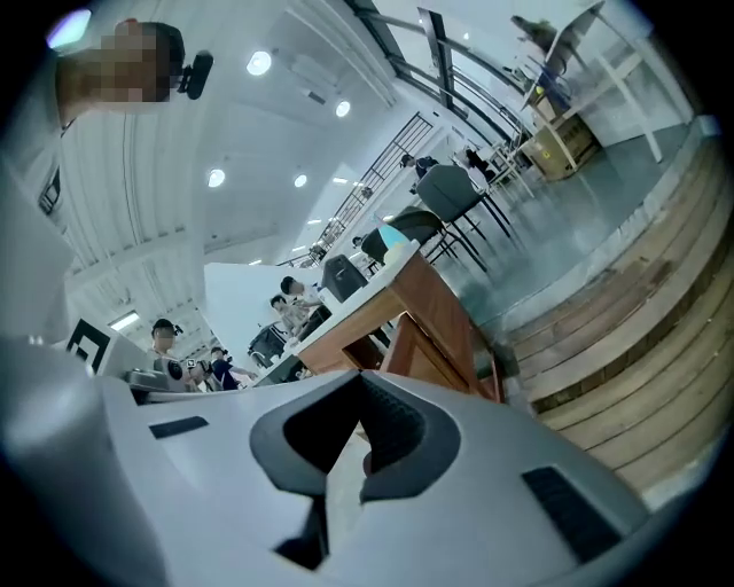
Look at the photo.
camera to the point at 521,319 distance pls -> About 57.7 cm
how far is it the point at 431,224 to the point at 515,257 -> About 56.7 cm
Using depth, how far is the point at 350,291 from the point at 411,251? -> About 87.1 cm
